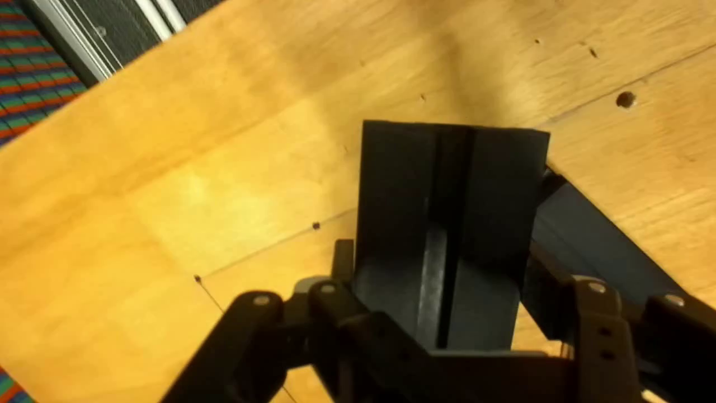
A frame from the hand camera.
How far from the camera would you say the surface at (259, 194) is?
(A) 1.025 m (B) 0.267 m (C) 0.523 m
B

How far from the camera would you say the surface at (50, 150) is?
(A) 0.072 m (B) 0.139 m (C) 0.271 m (D) 0.037 m
C

How far from the camera would you say the surface at (258, 31) is?
(A) 0.228 m (B) 0.109 m (C) 0.052 m (D) 0.025 m
A

How far from the camera would you say the surface at (66, 357) is?
(A) 0.345 m (B) 0.246 m
A

How far from the camera would you say the surface at (495, 315) is?
(A) 0.092 m (B) 0.149 m
B

How far from the camera would you say the surface at (599, 181) is?
(A) 0.155 m (B) 0.245 m
B

